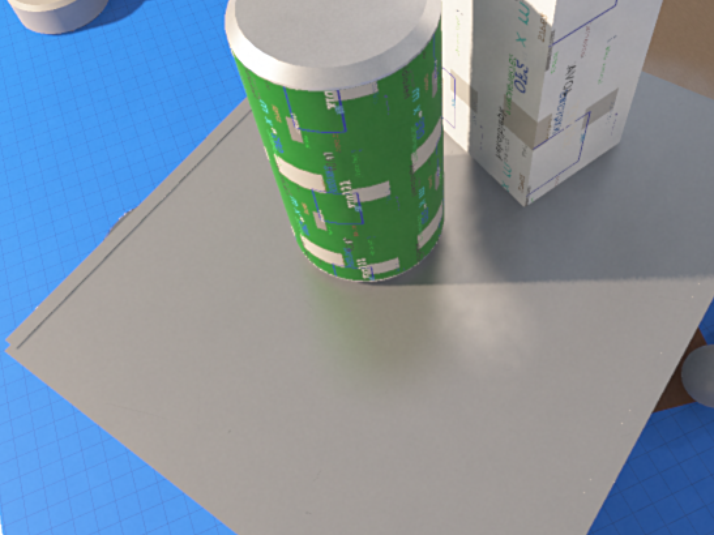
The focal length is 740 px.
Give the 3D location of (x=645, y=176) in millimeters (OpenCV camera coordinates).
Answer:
(128, -40, 322)

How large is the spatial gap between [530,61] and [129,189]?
17.39 inches

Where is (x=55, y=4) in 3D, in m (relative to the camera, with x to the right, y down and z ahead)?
(-0.277, -0.243, 0.694)

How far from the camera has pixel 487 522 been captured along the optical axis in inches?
10.18

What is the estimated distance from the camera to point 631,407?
0.272 m

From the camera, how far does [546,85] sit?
10.08 inches

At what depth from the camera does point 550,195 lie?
0.322m

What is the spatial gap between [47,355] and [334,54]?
184 millimetres

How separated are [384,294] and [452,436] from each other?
0.215 feet

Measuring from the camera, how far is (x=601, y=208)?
1.038ft

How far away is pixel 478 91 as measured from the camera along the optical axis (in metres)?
0.297

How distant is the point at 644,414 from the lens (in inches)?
10.63

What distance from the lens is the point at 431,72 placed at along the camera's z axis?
22.5 cm

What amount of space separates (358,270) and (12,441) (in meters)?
0.345

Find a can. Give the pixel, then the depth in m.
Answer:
(347, 98), 0.212 m
